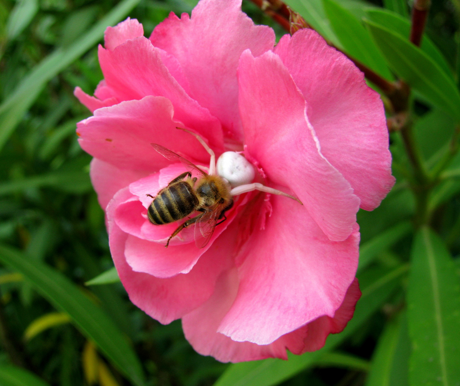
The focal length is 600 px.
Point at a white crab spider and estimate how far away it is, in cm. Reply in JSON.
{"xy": [236, 171], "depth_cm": 8.4}
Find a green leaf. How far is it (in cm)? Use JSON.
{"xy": [405, 33], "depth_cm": 10.3}
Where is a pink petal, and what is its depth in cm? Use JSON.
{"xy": [292, 144], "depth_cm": 7.5}
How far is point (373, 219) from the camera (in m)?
0.119
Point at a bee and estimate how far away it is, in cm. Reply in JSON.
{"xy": [203, 192], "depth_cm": 9.0}
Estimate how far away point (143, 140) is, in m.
0.089
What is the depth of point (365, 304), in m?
0.123
